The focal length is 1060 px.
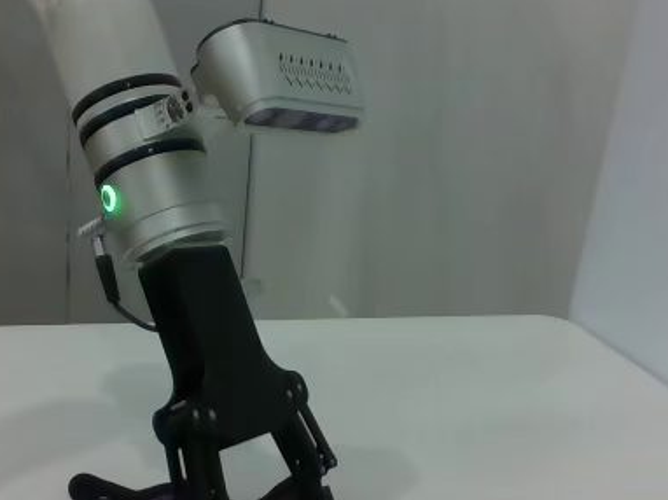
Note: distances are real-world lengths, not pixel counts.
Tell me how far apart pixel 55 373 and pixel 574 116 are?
2.170ft

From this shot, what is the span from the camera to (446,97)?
136.7 cm

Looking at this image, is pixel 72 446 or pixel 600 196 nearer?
pixel 72 446

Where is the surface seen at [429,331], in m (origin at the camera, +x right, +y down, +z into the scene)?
(0.074, 0.063, 0.818)

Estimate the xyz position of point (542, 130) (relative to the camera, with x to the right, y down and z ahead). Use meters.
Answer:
(0.228, -0.130, 1.177)

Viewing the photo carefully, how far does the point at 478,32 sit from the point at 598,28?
0.23 meters

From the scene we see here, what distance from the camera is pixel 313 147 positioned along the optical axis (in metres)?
1.79

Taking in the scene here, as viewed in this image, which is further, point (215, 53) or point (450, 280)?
point (450, 280)

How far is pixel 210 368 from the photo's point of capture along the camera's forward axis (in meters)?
0.48

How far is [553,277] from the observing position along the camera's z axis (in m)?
1.17

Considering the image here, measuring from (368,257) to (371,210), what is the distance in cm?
7.2

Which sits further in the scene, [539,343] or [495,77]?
[495,77]

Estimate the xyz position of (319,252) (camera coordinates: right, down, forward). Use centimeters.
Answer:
(-2.5, 0.4, 177.5)

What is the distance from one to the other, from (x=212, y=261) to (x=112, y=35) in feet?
0.37

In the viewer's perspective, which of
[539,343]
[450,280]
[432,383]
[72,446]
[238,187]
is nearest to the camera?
[72,446]

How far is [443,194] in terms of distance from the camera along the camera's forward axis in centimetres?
137.8

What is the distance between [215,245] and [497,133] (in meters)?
0.81

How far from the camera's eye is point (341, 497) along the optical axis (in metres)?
0.57

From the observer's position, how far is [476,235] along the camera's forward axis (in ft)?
4.29

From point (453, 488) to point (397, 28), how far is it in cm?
99.6

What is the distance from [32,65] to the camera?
1.92m

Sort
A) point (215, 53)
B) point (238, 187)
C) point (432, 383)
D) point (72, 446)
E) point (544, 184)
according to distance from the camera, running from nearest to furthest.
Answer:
point (215, 53), point (72, 446), point (432, 383), point (544, 184), point (238, 187)

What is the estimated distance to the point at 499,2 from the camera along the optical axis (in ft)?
4.11
